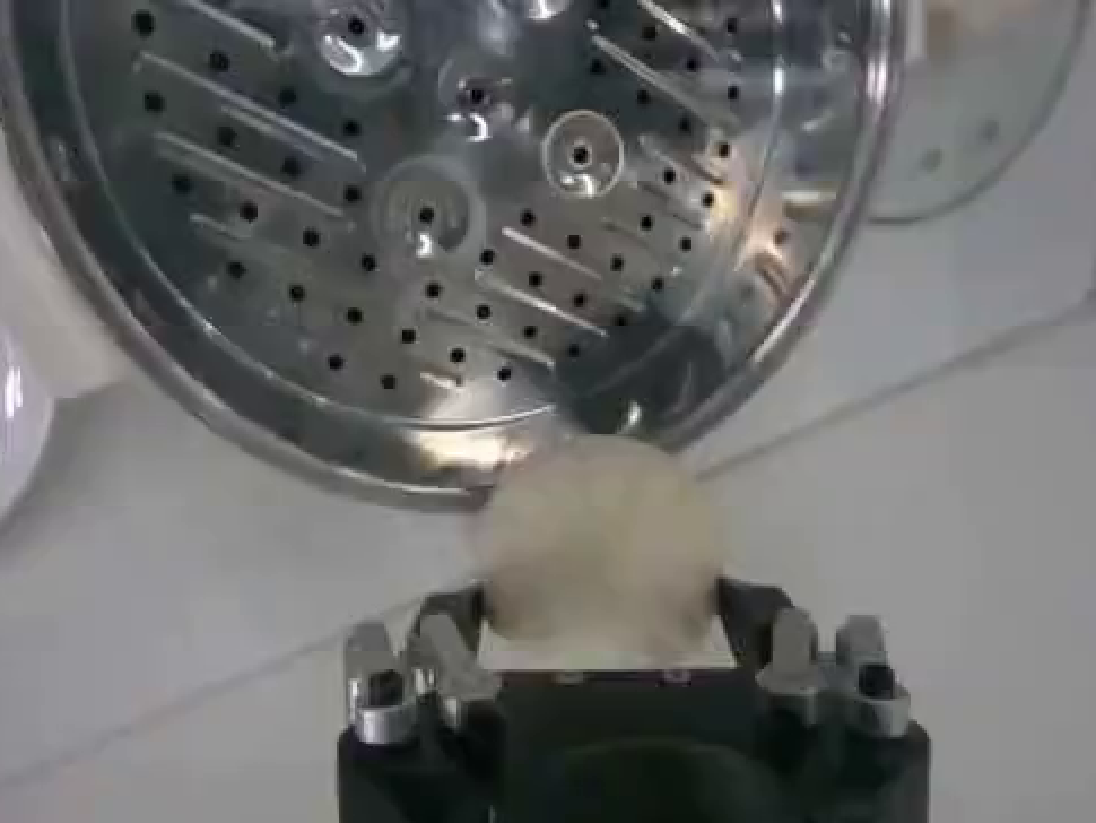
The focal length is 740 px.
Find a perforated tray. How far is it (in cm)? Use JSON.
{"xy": [450, 195], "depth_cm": 30.8}
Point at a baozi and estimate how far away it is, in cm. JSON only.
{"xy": [595, 543], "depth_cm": 19.8}
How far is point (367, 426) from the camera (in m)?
0.321
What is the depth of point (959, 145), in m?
0.557
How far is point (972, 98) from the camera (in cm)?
54.5
